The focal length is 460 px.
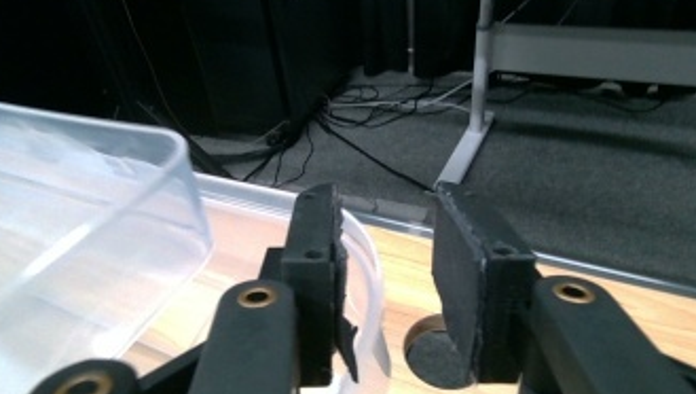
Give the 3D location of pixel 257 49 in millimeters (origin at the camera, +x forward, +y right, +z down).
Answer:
(1438, -287, -463)

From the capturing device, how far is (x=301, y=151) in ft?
5.35

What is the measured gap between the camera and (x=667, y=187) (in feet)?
4.28

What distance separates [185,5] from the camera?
1.40 metres

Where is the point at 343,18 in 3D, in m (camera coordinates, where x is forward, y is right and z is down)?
(1.847, -0.018, -0.725)

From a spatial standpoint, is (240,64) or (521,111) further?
(521,111)

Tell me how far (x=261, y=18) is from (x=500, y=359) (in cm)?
143.5

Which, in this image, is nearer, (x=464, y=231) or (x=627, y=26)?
(x=464, y=231)

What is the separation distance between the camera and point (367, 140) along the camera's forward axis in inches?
64.91

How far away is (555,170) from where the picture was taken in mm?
1417

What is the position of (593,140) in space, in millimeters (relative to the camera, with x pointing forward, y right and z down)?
(1511, 811, -186)

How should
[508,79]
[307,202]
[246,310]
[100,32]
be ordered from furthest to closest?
[508,79] > [100,32] > [307,202] > [246,310]

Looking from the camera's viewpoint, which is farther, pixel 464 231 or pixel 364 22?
pixel 364 22

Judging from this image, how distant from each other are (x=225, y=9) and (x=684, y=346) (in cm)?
141.3

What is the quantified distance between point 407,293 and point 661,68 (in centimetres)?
134.4

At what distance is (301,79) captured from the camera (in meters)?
1.62

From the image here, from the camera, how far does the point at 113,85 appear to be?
51.91 inches

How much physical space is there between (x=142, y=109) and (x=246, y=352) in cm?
152.1

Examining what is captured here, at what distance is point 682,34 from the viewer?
3.937ft

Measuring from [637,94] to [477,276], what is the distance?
1.95m

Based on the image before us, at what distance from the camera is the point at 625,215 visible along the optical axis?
4.066ft

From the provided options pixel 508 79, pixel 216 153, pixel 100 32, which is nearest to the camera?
pixel 100 32

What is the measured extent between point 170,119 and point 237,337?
1584mm
